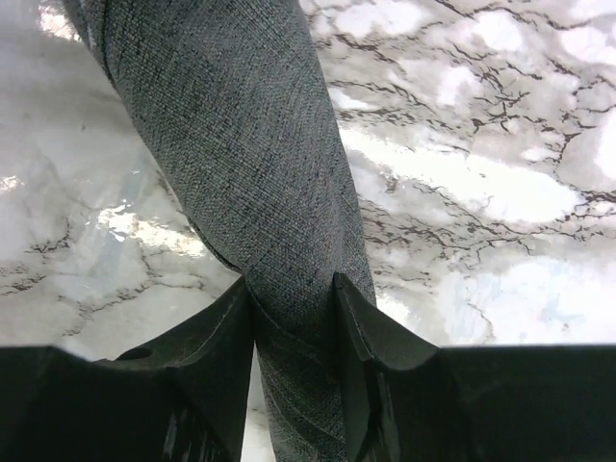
Query: Which of these two is further from the camera: pixel 539,35, pixel 204,369?
Result: Pixel 539,35.
Query: distance camera pixel 538,145
A rough figure will do.
Result: Around 16 cm.
Query: Depth of pixel 346,163 from the viewer? A rough figure will do.
Result: Around 15 cm.
Query: Which sits closer to the camera, pixel 527,75 or pixel 496,441, in this frame?
Result: Pixel 496,441.
Query: Please report the distance between the lens and pixel 549,71. A rough figure will do.
Result: Around 15 cm.
Query: Quick check: how far is pixel 538,145 from pixel 527,75? A rough figure will do.
Result: Around 3 cm.
